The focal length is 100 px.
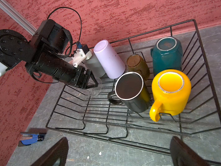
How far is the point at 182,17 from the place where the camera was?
15.54 inches

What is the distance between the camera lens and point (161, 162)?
0.852 ft

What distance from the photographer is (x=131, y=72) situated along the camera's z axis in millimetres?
286

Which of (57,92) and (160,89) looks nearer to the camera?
(160,89)

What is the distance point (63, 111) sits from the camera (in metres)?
0.54

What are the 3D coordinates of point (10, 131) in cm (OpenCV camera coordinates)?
(-54.7, 24.9, 61.1)

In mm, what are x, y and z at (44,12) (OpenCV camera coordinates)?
(-341, -344, 568)

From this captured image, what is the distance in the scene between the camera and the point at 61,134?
47.2 cm

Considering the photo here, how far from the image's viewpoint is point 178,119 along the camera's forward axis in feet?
0.93

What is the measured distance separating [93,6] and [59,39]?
27.7 centimetres

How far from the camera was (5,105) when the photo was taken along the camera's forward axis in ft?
1.96

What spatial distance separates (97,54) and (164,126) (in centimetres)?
30.0

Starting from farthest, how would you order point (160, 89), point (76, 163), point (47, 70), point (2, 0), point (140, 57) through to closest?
point (2, 0)
point (76, 163)
point (140, 57)
point (47, 70)
point (160, 89)

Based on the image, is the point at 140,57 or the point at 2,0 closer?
the point at 140,57

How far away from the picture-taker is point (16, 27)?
644 millimetres

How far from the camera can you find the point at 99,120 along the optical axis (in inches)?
16.20

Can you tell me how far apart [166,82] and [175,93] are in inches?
1.17

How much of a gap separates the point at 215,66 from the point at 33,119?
860 millimetres

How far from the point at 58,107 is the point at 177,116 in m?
0.55

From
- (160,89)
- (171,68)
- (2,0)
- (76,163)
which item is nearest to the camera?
(160,89)

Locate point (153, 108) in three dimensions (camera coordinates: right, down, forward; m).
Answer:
(0.098, 0.053, 0.227)

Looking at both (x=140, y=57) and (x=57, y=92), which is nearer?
(x=140, y=57)

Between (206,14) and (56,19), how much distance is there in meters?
0.69
